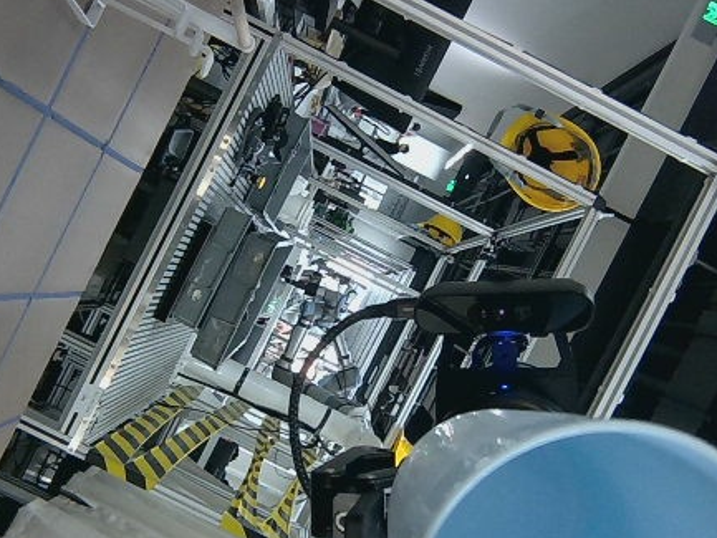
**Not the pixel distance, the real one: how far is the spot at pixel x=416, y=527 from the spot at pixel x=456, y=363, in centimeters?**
25.8

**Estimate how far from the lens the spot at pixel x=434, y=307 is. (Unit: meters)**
0.378

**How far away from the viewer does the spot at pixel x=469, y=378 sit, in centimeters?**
36.9

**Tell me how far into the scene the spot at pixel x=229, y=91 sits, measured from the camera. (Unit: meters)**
1.864

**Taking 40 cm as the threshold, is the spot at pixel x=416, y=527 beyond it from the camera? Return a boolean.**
False

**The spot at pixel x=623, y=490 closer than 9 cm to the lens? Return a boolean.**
False

